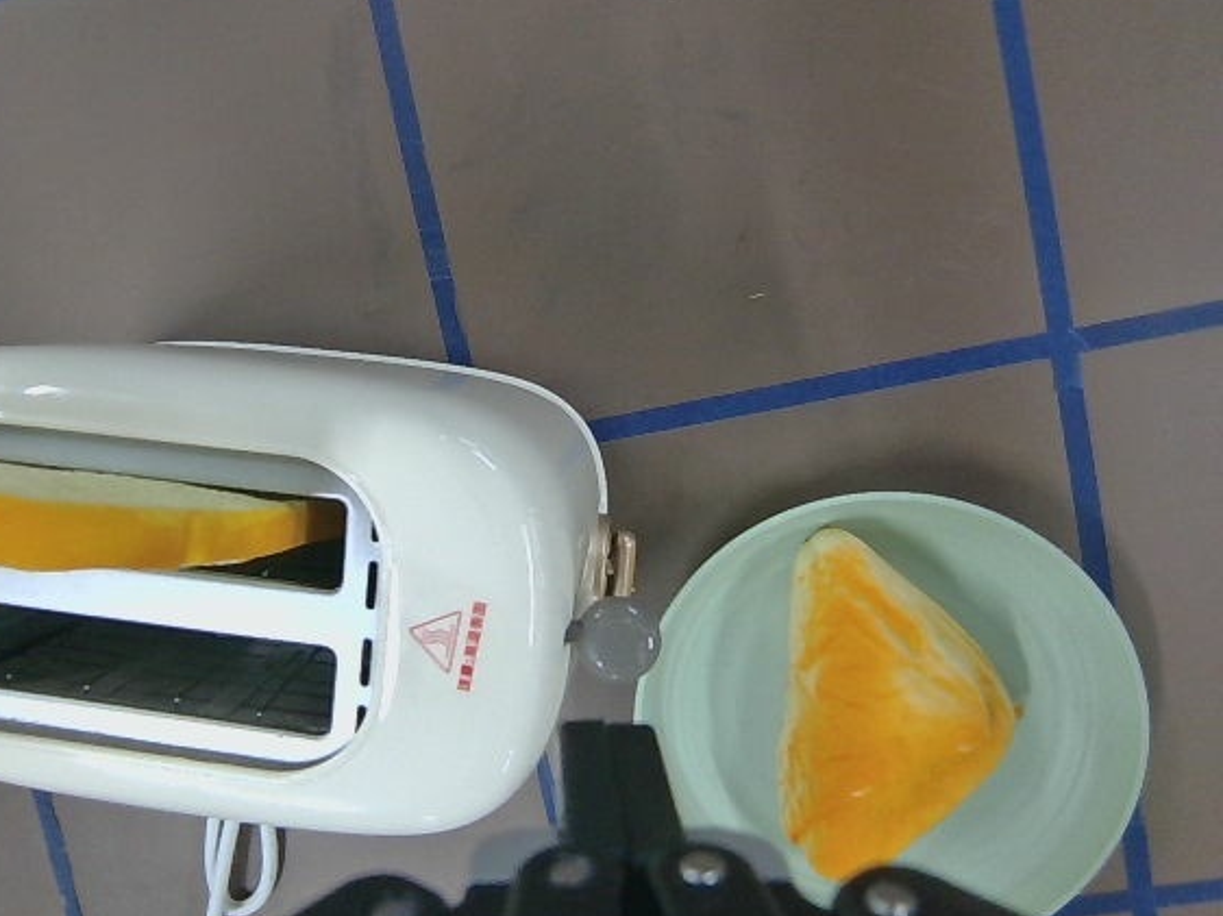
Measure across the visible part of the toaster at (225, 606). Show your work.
Actual size ≈ 13.6 cm
Edge pixels: (206, 814), (249, 346)
Size in the image = √((249 − 206)² + (814 − 346)²) = 470 px
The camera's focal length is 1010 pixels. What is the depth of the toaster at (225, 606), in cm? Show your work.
Distance from the camera = focal length × actual size / size in the image = 1010 × 13.6 / 470 = 29.2 cm
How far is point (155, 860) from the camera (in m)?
0.48
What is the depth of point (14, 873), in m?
0.49
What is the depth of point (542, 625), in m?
0.27
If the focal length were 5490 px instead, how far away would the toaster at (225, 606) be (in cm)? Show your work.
Distance from the camera = focal length × actual size / size in the image = 5490 × 13.6 / 470 = 158.9 cm
